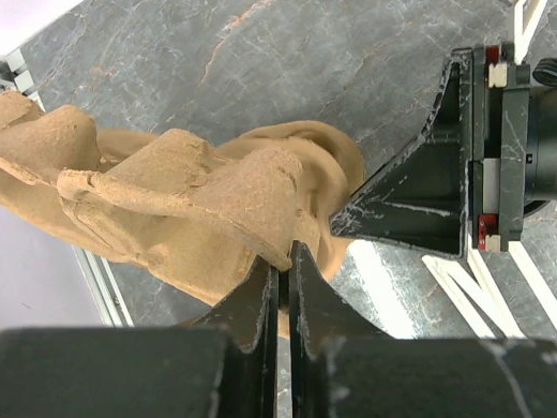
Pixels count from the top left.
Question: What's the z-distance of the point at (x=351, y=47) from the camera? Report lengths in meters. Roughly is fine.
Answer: 0.39m

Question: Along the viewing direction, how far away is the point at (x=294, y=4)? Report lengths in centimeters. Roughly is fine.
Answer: 40cm

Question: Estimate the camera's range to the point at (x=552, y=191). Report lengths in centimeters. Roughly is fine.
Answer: 19cm

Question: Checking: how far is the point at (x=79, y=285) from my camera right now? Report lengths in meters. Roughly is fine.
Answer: 0.53m

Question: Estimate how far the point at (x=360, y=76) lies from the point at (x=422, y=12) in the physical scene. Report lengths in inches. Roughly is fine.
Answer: 3in

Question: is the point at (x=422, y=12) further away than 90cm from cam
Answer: nope

